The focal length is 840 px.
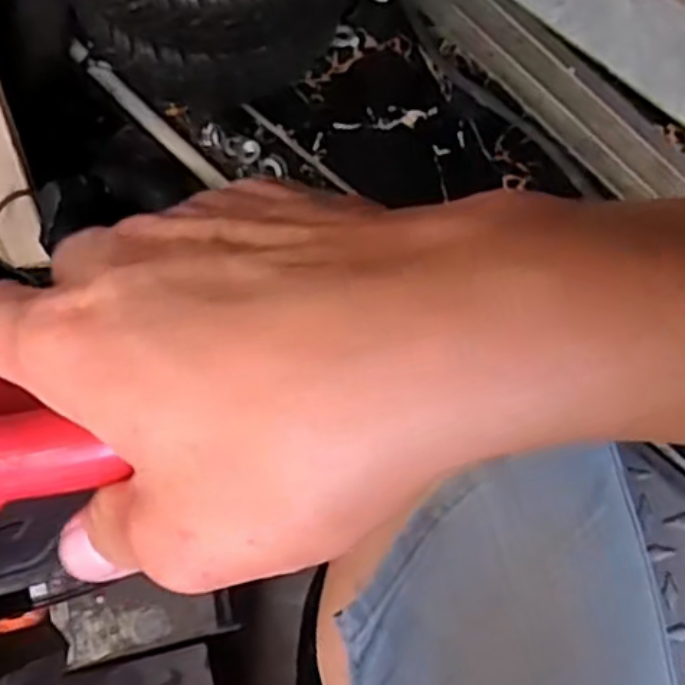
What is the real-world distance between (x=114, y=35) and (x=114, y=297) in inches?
25.42

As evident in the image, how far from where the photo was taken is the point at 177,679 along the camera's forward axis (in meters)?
0.668

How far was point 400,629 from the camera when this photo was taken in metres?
0.424

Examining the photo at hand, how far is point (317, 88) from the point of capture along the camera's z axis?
0.830 m

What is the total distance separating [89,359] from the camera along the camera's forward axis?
0.181 m

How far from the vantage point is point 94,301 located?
188mm

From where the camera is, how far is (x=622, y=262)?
151 millimetres

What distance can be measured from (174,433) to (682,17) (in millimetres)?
846

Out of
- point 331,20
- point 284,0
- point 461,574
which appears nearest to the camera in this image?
point 461,574

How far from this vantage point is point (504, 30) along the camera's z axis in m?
0.847

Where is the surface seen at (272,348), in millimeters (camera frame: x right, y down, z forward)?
(-13, 1, 161)

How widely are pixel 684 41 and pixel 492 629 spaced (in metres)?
0.676

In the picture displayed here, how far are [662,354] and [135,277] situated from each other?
111 millimetres

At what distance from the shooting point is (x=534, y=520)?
0.394 m

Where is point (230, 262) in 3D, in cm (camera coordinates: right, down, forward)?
(-2.4, -1.7, 18.3)

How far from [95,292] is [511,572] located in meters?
0.276

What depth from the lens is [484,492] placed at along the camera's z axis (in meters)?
0.395

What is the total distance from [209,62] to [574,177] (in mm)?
355

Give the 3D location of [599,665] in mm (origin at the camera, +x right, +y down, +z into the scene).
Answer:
(122, 154, 398)

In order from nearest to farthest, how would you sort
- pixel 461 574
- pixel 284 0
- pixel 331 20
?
pixel 461 574 → pixel 284 0 → pixel 331 20

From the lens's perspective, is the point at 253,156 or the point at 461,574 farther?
the point at 253,156

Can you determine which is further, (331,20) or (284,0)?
(331,20)
